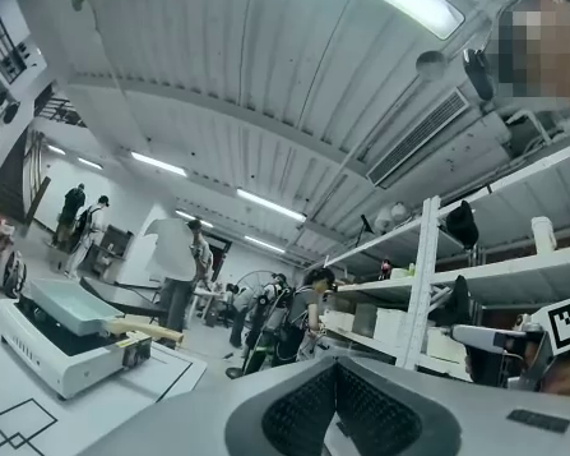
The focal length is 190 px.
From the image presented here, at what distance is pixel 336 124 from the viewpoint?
6.158 feet

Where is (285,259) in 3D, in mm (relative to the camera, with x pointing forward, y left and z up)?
(5172, 14, -852)

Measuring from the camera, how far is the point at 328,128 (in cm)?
196.4

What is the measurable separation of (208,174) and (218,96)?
1904 mm

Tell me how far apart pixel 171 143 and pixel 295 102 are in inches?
96.55

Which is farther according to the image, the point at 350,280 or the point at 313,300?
the point at 350,280

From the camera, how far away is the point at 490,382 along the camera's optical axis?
0.370 ft

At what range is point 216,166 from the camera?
137.06 inches

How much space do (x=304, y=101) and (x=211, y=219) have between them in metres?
3.971

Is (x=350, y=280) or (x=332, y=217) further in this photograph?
(x=332, y=217)

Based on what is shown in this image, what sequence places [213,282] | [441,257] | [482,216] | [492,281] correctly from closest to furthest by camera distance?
[492,281]
[482,216]
[441,257]
[213,282]

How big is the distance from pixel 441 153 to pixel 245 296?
11.364ft

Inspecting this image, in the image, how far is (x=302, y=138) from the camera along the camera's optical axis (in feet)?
6.892

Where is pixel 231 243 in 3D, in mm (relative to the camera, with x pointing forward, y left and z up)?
(5151, 1415, -382)

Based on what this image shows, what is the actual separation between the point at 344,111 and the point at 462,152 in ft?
3.676

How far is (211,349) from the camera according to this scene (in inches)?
104.93

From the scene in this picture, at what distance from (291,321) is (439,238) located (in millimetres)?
1295

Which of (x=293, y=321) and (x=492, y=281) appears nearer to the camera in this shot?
(x=492, y=281)

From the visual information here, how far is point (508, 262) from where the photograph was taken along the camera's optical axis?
1.320ft

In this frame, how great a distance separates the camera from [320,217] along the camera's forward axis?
3.823 metres

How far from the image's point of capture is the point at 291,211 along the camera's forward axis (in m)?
3.147

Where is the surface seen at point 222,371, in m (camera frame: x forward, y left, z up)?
(2.032, 0.874, -1.724)

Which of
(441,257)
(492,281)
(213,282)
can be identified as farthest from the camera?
(213,282)
